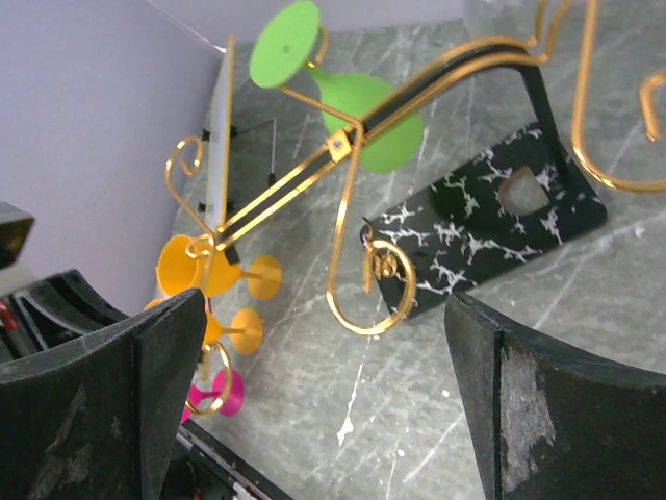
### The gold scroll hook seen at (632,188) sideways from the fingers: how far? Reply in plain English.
Measured left/right from the fingertips, the gold scroll hook seen at (632,188) sits 29.6 cm to the right.

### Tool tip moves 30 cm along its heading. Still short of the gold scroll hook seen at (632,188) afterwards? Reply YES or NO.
NO

